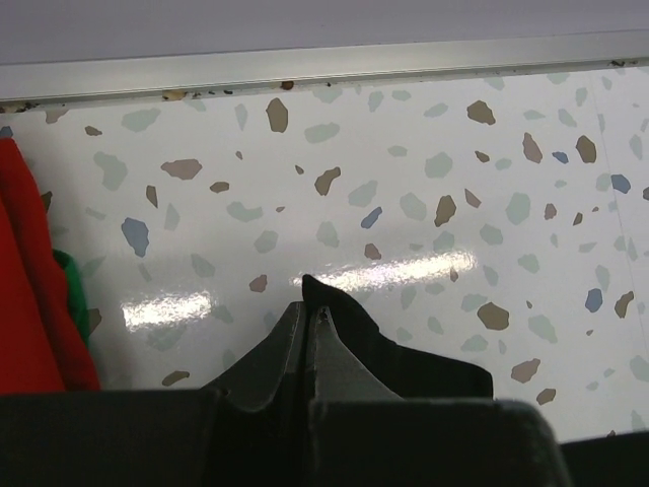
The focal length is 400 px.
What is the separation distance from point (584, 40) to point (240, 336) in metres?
0.29

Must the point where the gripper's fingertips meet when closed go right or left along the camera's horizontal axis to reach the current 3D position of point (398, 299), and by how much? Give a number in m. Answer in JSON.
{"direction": "right", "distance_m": 0.047}

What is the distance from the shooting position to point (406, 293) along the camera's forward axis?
0.23 m

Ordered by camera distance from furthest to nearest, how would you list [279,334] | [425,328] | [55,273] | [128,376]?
[425,328], [128,376], [55,273], [279,334]

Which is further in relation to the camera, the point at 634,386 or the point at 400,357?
the point at 634,386

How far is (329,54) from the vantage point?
234mm

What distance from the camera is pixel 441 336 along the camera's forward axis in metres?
0.23

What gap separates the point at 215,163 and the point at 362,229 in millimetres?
91

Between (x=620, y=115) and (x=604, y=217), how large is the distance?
73 mm

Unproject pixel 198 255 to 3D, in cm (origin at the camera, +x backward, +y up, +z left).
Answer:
(-21.4, -0.5, 7.2)

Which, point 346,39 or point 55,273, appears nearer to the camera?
point 55,273

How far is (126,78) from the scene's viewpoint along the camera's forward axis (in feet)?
0.71

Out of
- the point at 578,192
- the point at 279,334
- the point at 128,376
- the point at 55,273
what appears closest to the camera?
the point at 279,334

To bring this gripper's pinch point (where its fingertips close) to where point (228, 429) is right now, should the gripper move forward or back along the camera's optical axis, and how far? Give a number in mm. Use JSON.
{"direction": "back", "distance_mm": 106}

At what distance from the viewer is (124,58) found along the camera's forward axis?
8.42 inches

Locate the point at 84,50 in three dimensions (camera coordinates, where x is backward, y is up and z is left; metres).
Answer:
(-0.210, 0.105, 0.132)

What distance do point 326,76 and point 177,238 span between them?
0.13m

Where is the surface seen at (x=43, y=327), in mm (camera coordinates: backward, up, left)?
(-164, -34, 121)

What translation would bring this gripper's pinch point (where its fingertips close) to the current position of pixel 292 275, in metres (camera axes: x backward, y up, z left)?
(-0.073, 0.008, 0.013)

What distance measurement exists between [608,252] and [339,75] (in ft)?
0.68

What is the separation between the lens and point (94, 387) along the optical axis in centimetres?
18.1

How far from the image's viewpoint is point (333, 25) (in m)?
0.23

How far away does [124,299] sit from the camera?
0.21 m

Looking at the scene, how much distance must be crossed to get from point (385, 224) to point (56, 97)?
0.639 ft

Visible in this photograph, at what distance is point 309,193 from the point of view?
22.7 cm

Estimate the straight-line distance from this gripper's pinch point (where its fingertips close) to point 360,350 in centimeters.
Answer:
6.7
